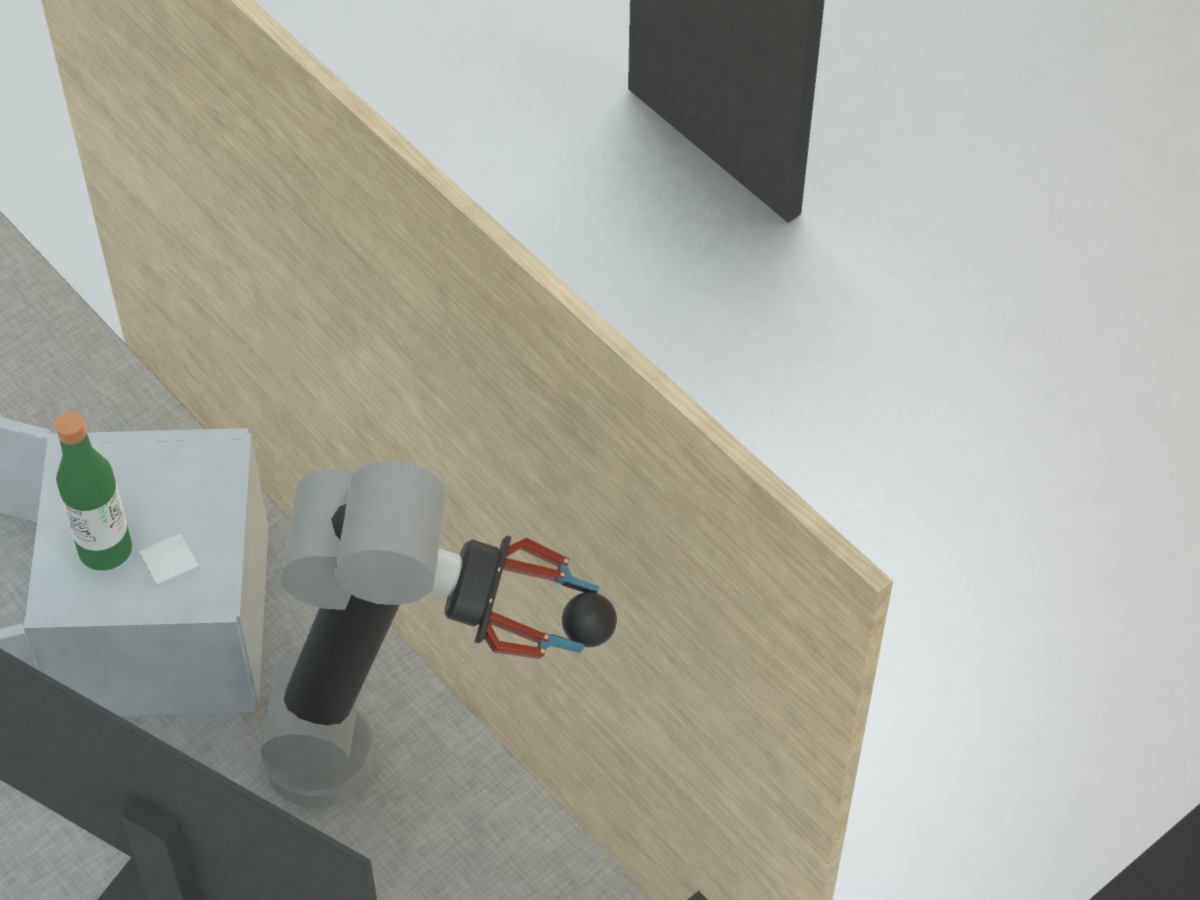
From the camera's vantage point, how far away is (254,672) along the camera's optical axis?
2.737 m

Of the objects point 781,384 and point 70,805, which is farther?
point 781,384

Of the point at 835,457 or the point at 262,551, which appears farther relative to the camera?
the point at 835,457

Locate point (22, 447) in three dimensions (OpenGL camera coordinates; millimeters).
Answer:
(-672, 3, -2788)

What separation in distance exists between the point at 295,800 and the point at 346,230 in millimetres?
667

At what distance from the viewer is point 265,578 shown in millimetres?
2872

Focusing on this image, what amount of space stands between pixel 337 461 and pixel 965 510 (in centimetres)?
99.5

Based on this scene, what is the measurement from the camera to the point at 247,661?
269.2cm

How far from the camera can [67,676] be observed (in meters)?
2.688

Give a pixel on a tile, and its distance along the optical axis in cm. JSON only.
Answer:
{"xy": [169, 560], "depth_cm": 265.1}

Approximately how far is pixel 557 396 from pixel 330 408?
27.38 inches

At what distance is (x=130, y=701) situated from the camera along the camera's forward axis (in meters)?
2.737

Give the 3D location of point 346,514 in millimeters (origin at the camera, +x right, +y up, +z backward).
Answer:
(-247, -63, -2336)

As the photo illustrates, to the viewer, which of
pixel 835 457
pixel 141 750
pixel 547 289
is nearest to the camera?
pixel 141 750

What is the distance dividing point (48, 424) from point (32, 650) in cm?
45.2

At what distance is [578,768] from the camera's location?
320.9cm

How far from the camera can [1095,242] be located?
400.4cm

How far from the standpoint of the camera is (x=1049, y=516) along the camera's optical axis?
12.047 feet
